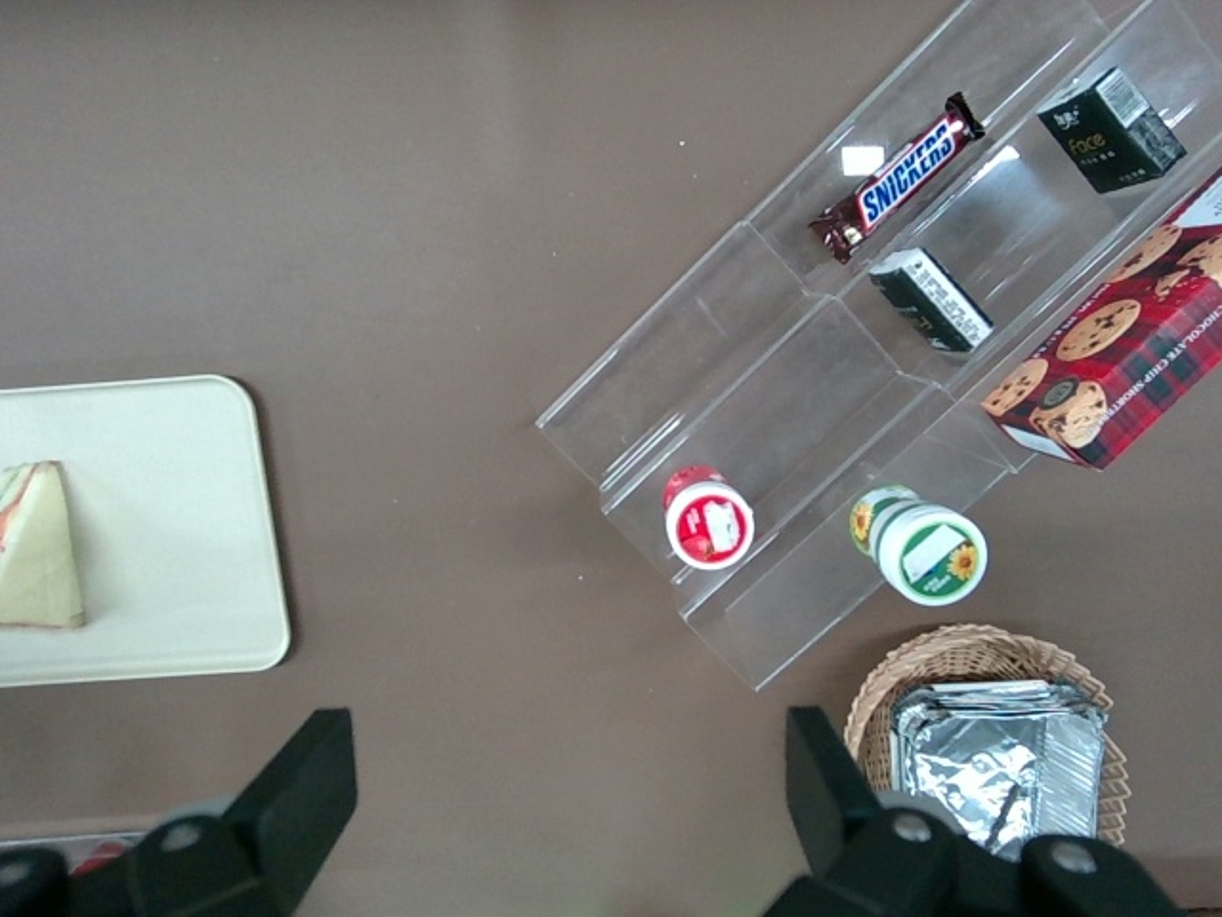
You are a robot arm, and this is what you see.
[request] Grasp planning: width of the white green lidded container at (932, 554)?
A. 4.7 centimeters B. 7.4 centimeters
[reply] A.
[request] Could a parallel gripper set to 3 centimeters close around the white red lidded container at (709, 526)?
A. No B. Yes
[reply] A.
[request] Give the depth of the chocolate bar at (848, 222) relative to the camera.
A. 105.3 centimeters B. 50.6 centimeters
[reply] B.
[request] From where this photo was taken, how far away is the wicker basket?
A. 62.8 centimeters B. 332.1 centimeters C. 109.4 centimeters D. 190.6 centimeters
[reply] A.
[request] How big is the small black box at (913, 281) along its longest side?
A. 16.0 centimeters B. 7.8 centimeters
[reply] B.
